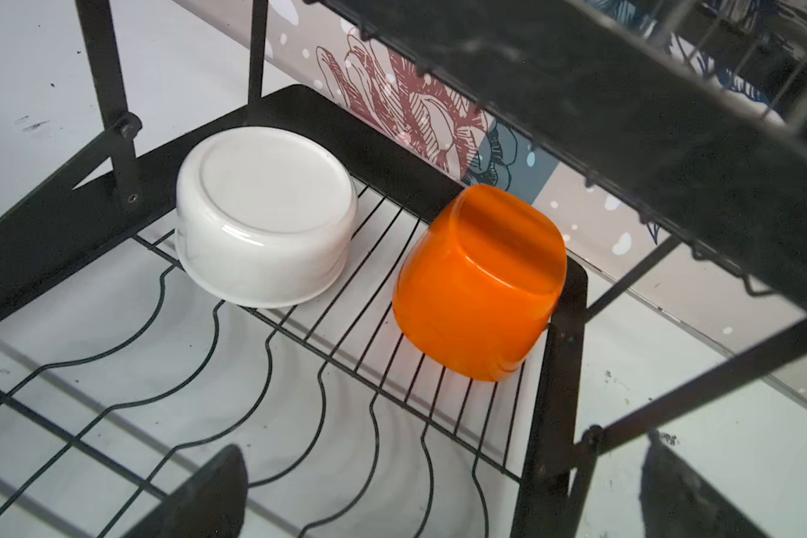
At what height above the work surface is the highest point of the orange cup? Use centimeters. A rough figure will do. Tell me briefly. It reaches 10 cm.
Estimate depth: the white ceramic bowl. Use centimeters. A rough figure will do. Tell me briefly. Roughly 23 cm.
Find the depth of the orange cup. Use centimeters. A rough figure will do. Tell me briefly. Approximately 23 cm.
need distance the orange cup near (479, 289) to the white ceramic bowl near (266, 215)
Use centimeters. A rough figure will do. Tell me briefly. About 13 cm.
